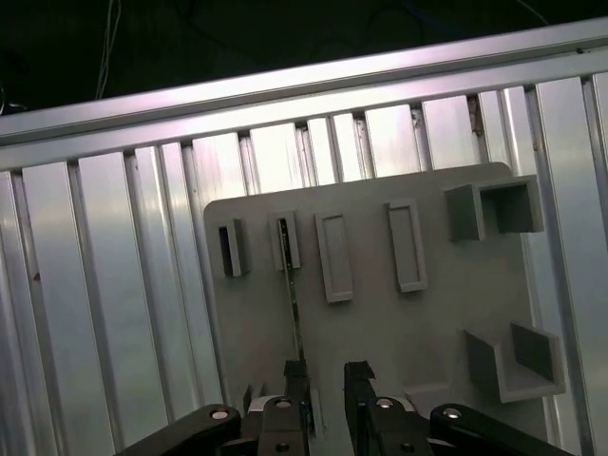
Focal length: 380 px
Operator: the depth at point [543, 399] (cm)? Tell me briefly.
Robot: 25.7 cm, roughly.
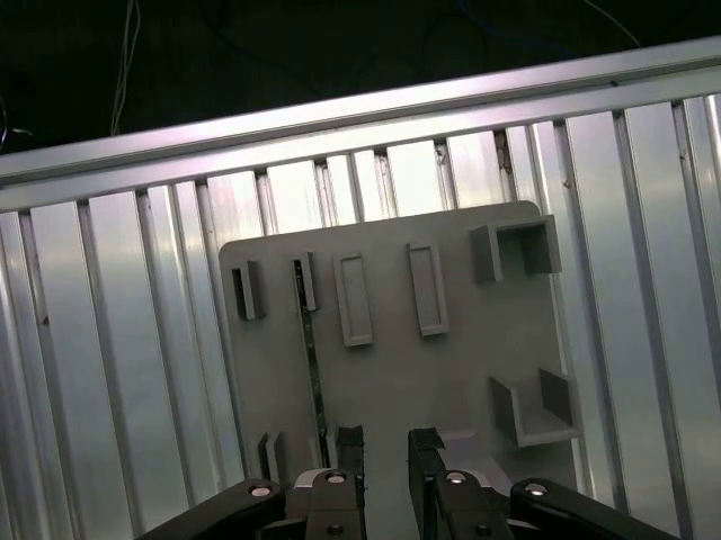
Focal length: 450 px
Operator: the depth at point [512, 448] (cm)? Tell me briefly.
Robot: 28.4 cm, roughly.
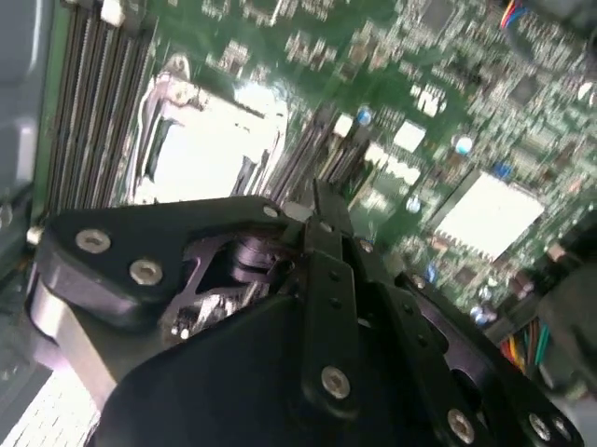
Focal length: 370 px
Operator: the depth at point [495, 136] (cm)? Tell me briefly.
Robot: 19.4 cm, roughly.
